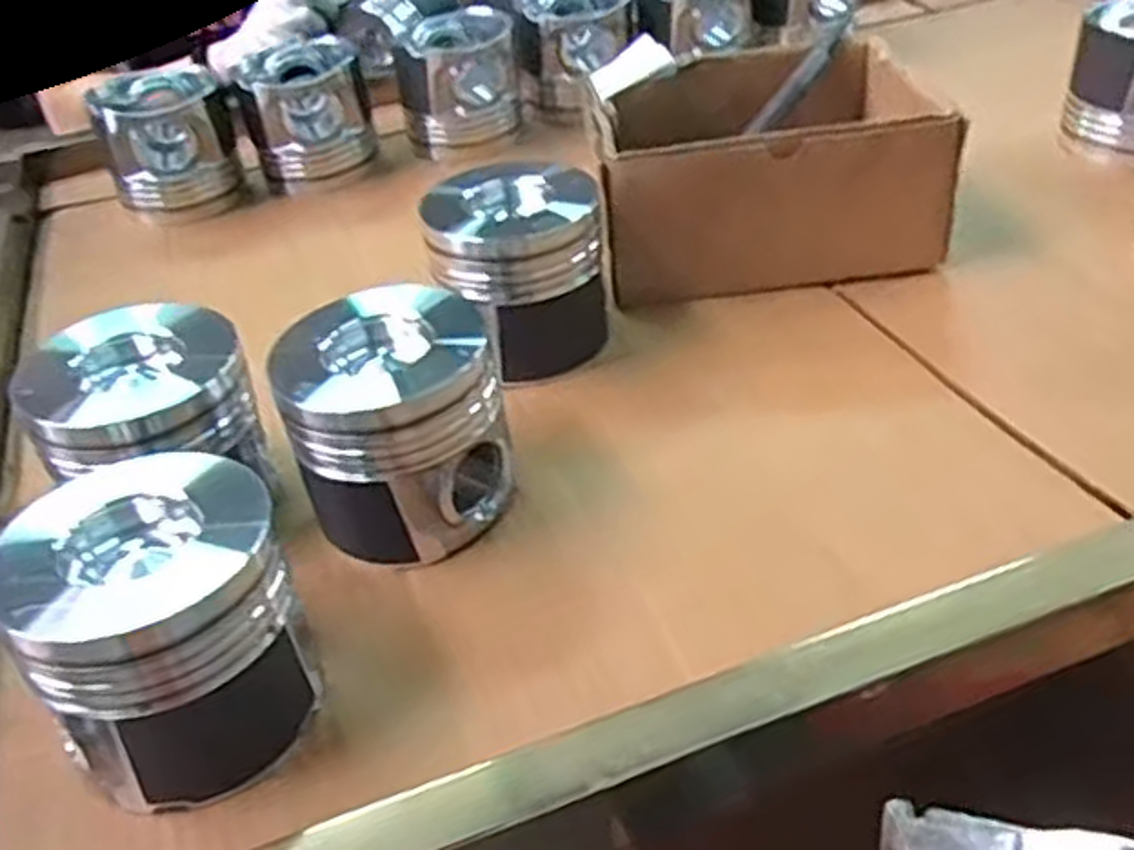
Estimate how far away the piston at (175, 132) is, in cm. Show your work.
Opposite edges: (148, 69), (181, 219)
Actual span ≈ 11.7 cm
Span in the image = √((181 - 148)² + (219 - 69)²) = 154 px
Focal length ≈ 1030 px
Distance from the camera = focal length × actual span / span in the image = 1030 × 11.7 / 154 = 78.3 cm
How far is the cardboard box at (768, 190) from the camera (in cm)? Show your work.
Opposite edges: (601, 185), (966, 141)
Actual span ≈ 22.7 cm
Span in the image = √((966 - 601)² + (185 - 141)²) = 368 px
Distance from the camera = focal length × actual span / span in the image = 1030 × 22.7 / 368 = 63.5 cm
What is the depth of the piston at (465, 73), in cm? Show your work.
Opposite edges: (458, 8), (458, 156)
Actual span ≈ 11.6 cm
Span in the image = 156 - 8 = 148 px
Distance from the camera = focal length × actual span / span in the image = 1030 × 11.6 / 148 = 80.7 cm
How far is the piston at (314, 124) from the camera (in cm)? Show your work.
Opposite edges: (285, 40), (325, 183)
Actual span ≈ 11.5 cm
Span in the image = √((325 - 285)² + (183 - 40)²) = 148 px
Distance from the camera = focal length × actual span / span in the image = 1030 × 11.5 / 148 = 80.0 cm
